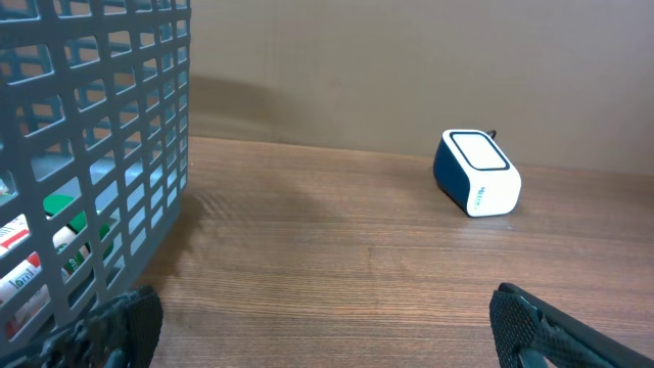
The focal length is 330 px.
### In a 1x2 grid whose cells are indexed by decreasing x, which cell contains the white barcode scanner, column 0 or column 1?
column 0

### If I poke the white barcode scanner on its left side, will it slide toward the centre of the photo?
no

